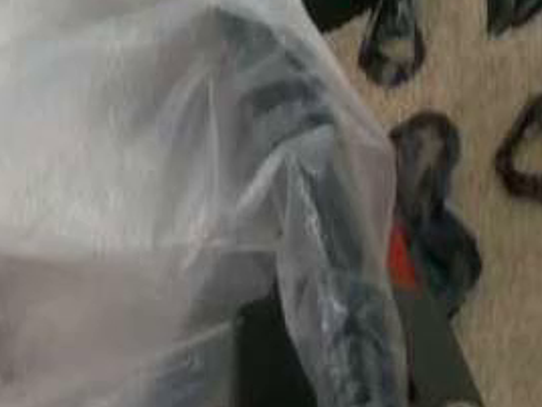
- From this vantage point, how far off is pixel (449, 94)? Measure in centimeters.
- Approx. 48.3 centimeters.
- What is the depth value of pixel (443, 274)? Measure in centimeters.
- Approx. 43.4 centimeters.
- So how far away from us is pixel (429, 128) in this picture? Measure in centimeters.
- Approx. 48.2 centimeters.
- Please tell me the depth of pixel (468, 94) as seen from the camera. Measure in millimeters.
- Approx. 475 millimeters.
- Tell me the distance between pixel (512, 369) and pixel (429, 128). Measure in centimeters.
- Approx. 14.5 centimeters.
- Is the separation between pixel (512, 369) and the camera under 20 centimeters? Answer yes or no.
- No.
